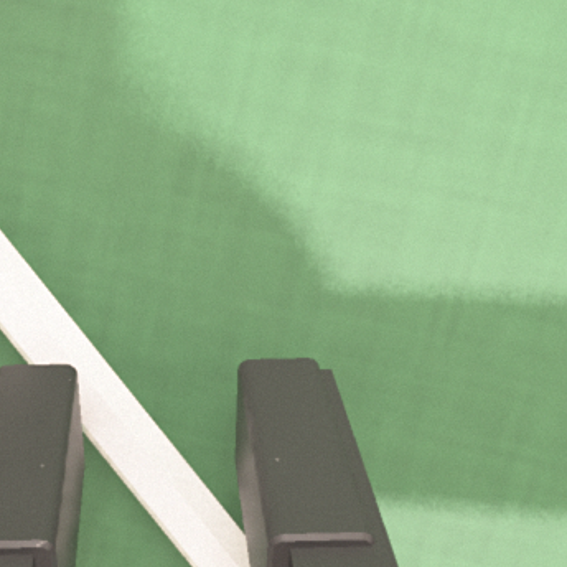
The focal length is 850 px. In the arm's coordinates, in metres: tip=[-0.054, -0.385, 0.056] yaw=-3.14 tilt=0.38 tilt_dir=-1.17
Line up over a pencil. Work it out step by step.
Pencil: at (99, 391)
Going straight down, the gripper lands at: (170, 392)
Gap right in the picture ≈ -0.010 m
Gap up in the picture ≈ 0.003 m
Picture right, in the arm's axes = (cos(yaw), sin(yaw)) = (cos(-3.14), sin(-3.14)) = (-1.000, -0.002)
Picture up, in the arm's axes = (-sin(yaw), cos(yaw)) = (0.002, -1.000)
Move = gap right × picture right + gap up × picture up = -0.010 × (-1.000, -0.002) + 0.003 × (0.002, -1.000) = (0.010, -0.003) m
Goal = tip + move = (-0.054, -0.385) + (0.010, -0.003) = (-0.044, -0.388) m
Length of the move = √(0.010² + (-0.003)²) = 0.010 m
Already lined up (within 0.02 m)? 0.010 < 0.02, so yes
